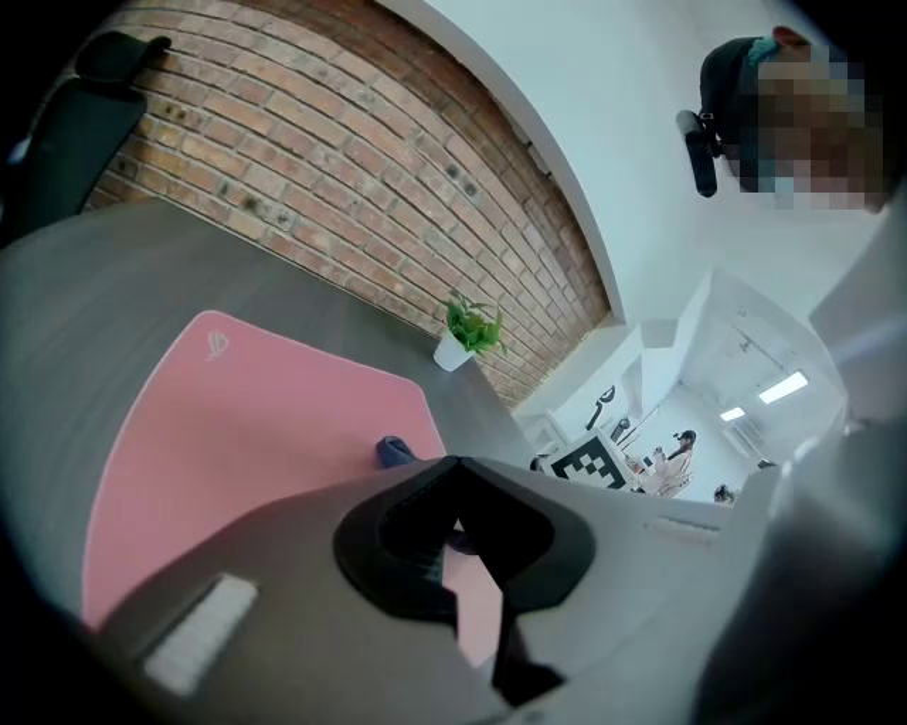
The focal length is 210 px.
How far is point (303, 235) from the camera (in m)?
0.430
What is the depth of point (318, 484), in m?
0.174
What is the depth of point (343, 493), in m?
0.065
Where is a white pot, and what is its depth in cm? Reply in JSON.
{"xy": [451, 356], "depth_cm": 59.0}
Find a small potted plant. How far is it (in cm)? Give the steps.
Pixel: (471, 333)
Opposite edges: (446, 329), (502, 343)
Span in pixels = √((502 − 446)² + (343 − 329)²) = 58 px
Actual span ≈ 16.1 cm
Distance from the camera = focal length × actual span / span in pixels = 210 × 16.1 / 58 = 58.3 cm
